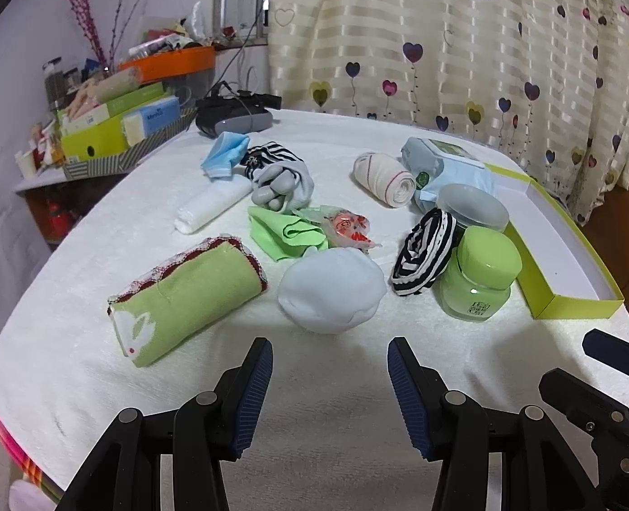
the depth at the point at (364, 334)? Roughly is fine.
Seen from the camera, the point at (364, 334) lies at a depth of 18 centimeters.
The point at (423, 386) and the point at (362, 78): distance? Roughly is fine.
In the real scene, the point at (423, 386) and the point at (362, 78) are separated by 78 centimeters, point to point.
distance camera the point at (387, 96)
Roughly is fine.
From where the picture was taken, the point at (387, 96) is about 69 centimeters away.
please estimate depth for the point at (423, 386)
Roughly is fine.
The distance from the camera to the point at (423, 386) is 8 centimeters.
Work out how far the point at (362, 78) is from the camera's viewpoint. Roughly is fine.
The range from the camera to the point at (362, 78) is 65 centimeters.
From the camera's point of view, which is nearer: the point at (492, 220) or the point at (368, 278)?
Between the point at (492, 220) and the point at (368, 278), the one that comes first in depth is the point at (368, 278).
